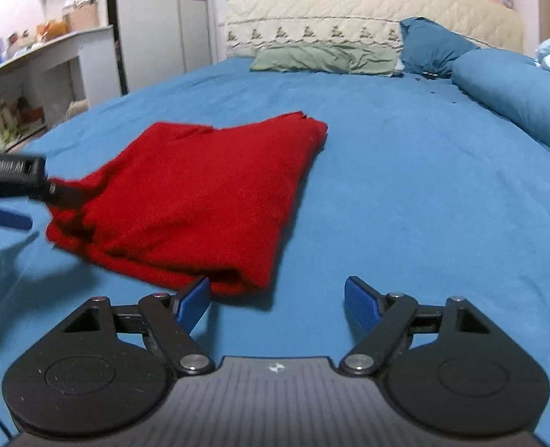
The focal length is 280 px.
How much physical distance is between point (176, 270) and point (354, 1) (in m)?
1.59

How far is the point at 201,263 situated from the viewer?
6.48 inches

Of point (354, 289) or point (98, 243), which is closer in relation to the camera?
point (354, 289)

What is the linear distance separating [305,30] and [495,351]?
1.59m

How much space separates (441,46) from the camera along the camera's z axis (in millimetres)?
988

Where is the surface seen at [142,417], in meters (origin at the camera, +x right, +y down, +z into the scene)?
(-0.025, 0.037, 0.040)

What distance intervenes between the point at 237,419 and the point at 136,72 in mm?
1378

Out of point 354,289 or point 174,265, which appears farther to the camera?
point 174,265

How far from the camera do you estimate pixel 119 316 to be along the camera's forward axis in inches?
3.25

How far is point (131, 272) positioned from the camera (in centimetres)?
18.2

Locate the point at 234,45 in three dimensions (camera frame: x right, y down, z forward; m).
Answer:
(-0.230, -1.009, 1.353)

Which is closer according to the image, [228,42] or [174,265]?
[174,265]

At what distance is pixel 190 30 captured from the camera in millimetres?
1334

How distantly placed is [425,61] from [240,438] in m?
1.47

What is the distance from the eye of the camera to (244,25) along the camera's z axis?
129.0cm

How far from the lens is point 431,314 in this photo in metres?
0.08

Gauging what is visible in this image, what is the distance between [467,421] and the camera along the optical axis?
34mm

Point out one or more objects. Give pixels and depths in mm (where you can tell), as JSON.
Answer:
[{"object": "quilted headboard", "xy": [366, 9], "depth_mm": 1102}, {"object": "red garment", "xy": [196, 197]}, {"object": "green pillow", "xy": [324, 58], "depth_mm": 1016}, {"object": "dark blue pillow", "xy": [433, 43], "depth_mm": 1005}]
